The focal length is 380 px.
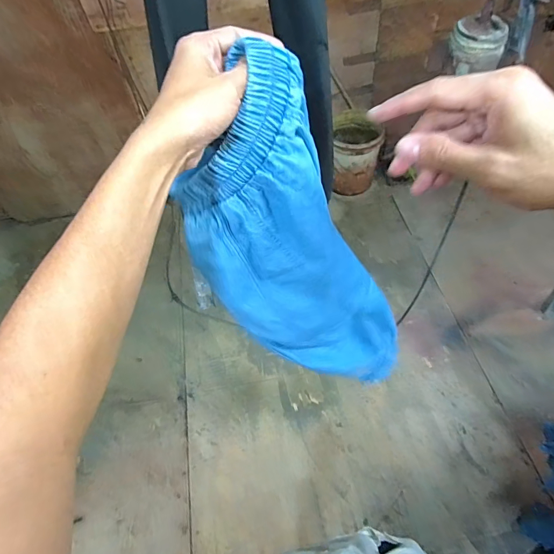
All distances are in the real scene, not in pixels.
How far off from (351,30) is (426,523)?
2072 mm

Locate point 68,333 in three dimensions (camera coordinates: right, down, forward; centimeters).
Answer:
(-13.4, 3.6, 24.5)

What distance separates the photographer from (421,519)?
1.296 meters

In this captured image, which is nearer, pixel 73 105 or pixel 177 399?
pixel 177 399

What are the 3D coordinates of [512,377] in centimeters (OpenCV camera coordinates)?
(97.7, 41.8, 158.2)

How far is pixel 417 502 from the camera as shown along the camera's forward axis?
1327 mm

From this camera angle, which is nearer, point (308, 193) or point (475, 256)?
point (308, 193)

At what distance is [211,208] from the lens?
15.99 inches

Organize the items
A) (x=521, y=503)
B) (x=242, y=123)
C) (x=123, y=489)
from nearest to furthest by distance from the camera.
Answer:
(x=242, y=123)
(x=521, y=503)
(x=123, y=489)

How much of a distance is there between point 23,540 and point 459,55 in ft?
3.101

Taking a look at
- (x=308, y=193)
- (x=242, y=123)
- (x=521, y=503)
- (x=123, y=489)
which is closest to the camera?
(x=242, y=123)

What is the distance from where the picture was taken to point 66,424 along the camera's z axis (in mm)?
248

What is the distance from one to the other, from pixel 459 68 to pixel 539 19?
1.868 meters

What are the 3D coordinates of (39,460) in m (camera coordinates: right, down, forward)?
(-0.142, 0.109, 0.228)

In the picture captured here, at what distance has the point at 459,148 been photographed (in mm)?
245

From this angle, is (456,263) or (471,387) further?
(456,263)

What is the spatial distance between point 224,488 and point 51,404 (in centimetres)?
134.7

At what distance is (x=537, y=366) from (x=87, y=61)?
7.780ft

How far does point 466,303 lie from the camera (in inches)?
77.59

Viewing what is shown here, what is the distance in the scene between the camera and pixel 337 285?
19.36 inches

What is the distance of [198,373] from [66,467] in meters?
1.474

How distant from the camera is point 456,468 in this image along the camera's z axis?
142.0 cm

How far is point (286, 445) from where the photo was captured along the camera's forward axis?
57.98 inches
